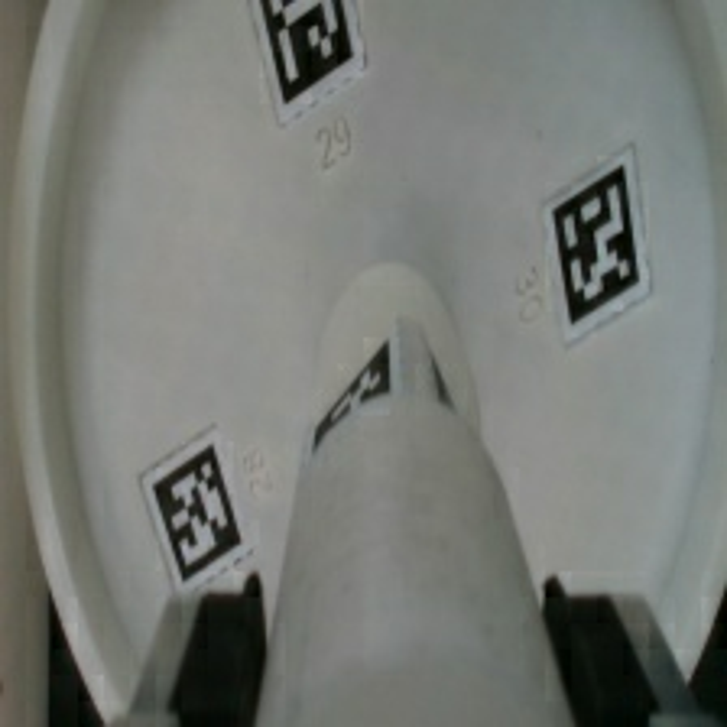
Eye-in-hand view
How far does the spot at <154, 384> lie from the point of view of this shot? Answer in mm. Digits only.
145
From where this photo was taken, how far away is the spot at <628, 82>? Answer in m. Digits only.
0.139
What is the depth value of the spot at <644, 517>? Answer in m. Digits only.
0.159
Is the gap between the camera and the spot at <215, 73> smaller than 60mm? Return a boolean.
false
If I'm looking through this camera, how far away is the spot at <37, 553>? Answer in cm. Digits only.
14.9
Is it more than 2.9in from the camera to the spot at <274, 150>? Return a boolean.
true
